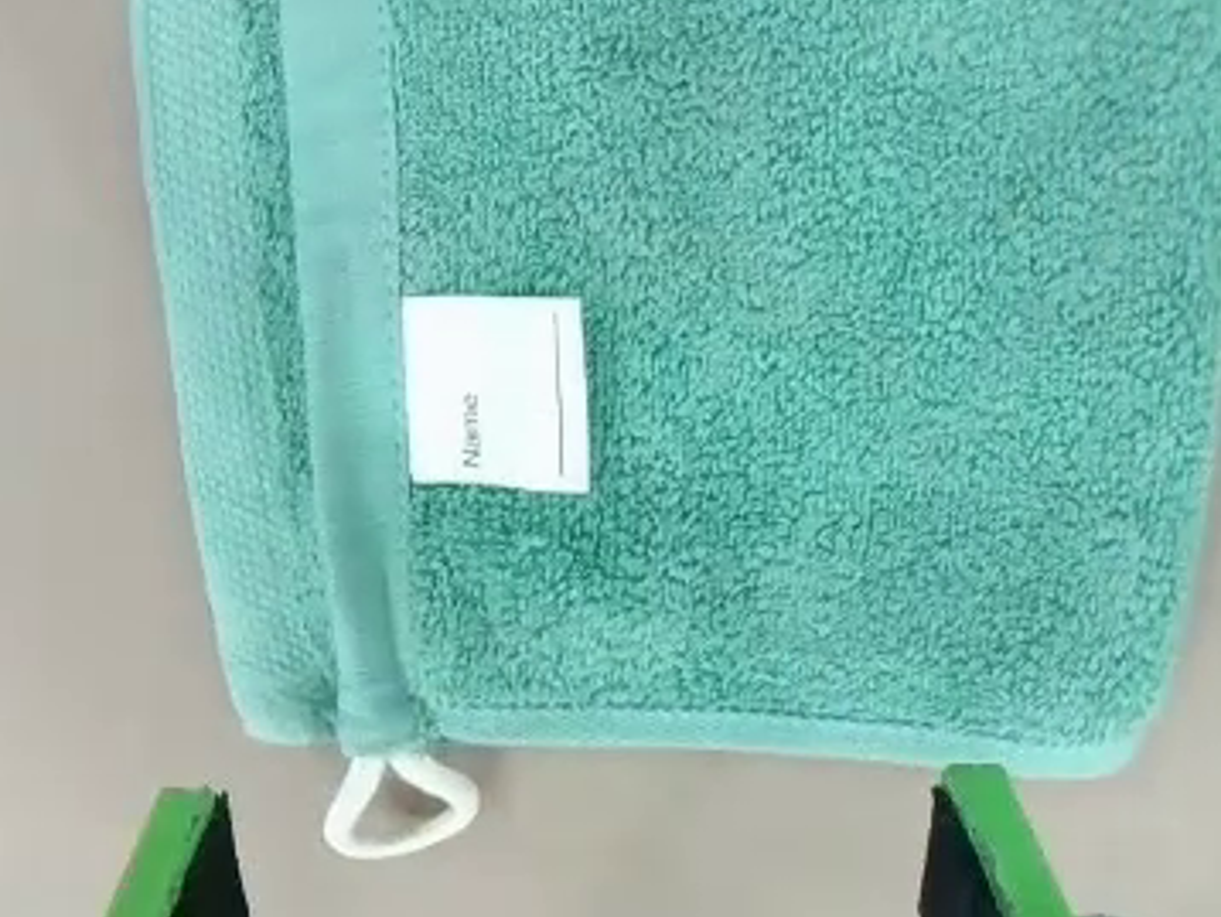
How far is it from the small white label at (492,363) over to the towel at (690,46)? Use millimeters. From the small white label at (492,363) to the towel at (690,46) it is 61 millimeters.
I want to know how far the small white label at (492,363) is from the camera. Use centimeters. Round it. The distance between the lens and the small white label at (492,363) is 21 centimeters.
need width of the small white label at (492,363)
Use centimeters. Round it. Side to side, the width of the small white label at (492,363) is about 3 centimeters.
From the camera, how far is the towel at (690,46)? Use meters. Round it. The camera sees the towel at (690,46) at a depth of 0.19 meters.
